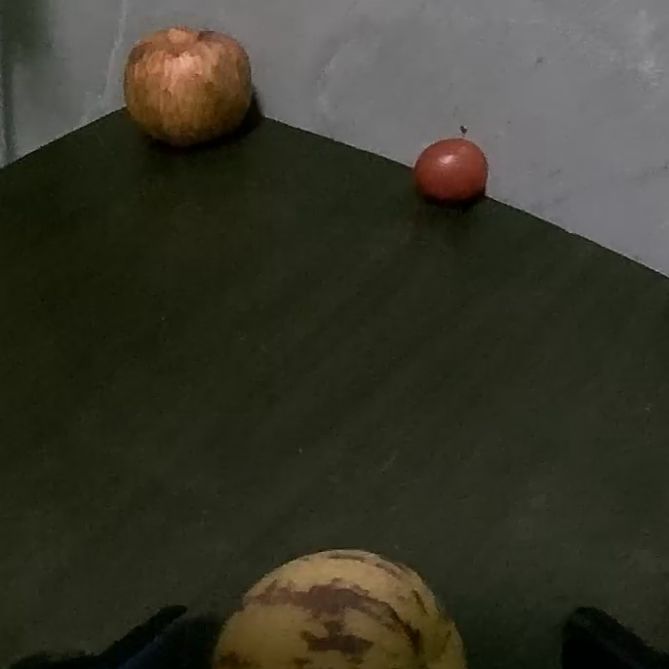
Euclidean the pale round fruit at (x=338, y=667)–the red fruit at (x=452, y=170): 24 centimeters
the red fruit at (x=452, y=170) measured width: 3 centimeters
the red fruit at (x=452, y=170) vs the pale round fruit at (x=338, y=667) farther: the red fruit
